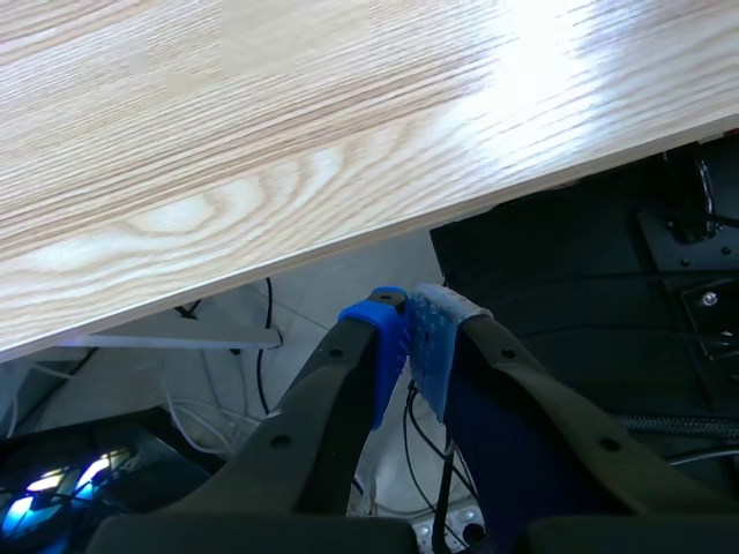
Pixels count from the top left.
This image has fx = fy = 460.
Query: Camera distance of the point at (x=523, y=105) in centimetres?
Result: 15.9
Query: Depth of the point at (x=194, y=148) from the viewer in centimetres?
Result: 17.7
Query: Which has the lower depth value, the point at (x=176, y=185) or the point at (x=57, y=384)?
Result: point at (x=176, y=185)
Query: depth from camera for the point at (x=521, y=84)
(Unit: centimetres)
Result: 16.0
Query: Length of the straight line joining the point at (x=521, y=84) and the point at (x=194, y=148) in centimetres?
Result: 12.5
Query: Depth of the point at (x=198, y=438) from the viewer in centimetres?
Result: 82.2
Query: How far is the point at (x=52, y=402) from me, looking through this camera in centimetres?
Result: 86.7
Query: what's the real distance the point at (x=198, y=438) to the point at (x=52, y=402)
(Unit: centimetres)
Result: 30.8
